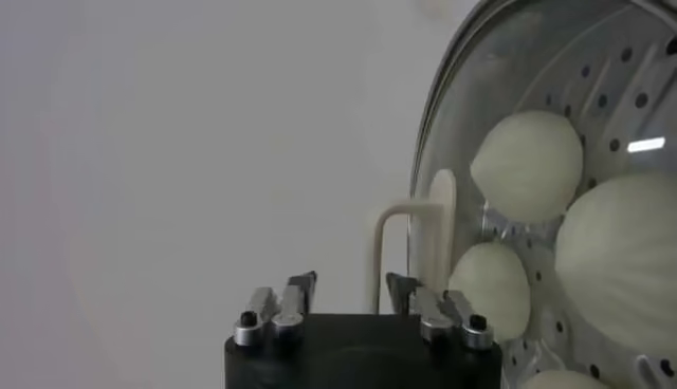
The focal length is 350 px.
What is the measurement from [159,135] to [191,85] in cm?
8.1

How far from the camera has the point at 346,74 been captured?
1.584 feet

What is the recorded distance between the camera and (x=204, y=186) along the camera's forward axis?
475mm

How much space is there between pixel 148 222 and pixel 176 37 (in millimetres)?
252

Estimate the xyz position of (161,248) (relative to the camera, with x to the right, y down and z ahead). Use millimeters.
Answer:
(-242, 71, 468)

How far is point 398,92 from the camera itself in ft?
1.604

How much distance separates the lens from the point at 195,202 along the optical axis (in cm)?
47.4

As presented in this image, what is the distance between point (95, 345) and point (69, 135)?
11.08 inches

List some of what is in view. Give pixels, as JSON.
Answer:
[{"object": "lid handle", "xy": [442, 227]}]

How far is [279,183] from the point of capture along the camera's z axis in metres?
0.481

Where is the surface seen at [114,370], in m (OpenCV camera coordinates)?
(-0.305, 0.236, 0.466)

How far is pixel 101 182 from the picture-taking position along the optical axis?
0.460 metres

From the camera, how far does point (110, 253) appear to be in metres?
0.463

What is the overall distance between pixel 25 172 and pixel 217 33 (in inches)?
12.28

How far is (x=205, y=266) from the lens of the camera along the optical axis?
1.555 feet
